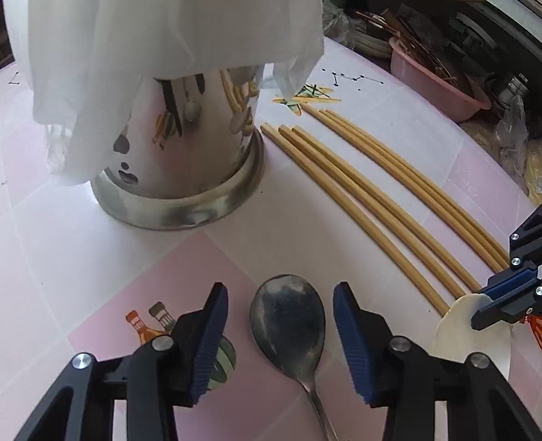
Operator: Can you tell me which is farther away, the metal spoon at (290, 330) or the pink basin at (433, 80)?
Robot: the pink basin
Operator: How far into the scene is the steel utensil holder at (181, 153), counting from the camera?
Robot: about 12.1 centimeters
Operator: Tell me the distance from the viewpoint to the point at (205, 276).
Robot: about 13.8 centimeters
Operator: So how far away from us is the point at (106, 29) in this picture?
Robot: about 4.4 centimeters
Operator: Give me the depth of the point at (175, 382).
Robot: about 6.4 centimeters
